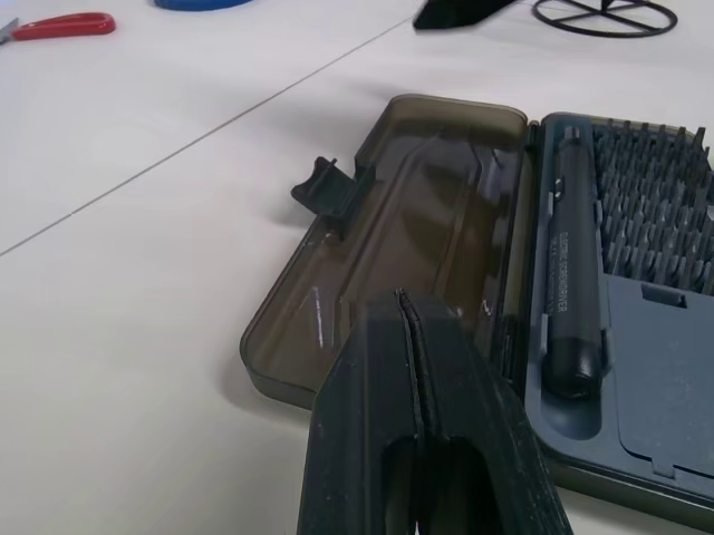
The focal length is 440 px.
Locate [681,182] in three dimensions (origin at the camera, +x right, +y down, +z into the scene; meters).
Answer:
(0.139, -0.037, 0.188)

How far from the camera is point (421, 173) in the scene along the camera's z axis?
22.1 cm

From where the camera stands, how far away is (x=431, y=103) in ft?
0.85

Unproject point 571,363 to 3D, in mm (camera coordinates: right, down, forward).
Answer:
(60, 27, 123)

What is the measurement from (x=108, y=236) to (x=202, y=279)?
0.06m

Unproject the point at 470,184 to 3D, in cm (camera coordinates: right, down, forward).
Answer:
(5.5, -4.1, 21.6)

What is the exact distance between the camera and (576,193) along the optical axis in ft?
0.58

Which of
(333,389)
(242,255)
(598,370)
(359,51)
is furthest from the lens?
(359,51)

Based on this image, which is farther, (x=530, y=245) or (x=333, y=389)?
(x=530, y=245)

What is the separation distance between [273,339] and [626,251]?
0.432ft

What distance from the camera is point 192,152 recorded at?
0.24m

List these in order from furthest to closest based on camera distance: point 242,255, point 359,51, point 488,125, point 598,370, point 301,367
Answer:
point 359,51, point 488,125, point 242,255, point 301,367, point 598,370

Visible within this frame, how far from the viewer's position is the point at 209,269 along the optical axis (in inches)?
7.11

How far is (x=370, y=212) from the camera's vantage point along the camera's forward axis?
20.0cm

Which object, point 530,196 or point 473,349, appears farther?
point 530,196

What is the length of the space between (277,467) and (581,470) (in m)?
0.08

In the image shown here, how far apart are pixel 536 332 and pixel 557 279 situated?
0.075ft

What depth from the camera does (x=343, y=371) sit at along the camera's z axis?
2.65 inches

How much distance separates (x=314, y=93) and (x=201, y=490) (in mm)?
251

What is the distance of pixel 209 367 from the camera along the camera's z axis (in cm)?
14.8

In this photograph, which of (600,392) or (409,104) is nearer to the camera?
(600,392)

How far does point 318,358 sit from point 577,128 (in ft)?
0.57

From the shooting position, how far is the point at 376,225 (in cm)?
19.5
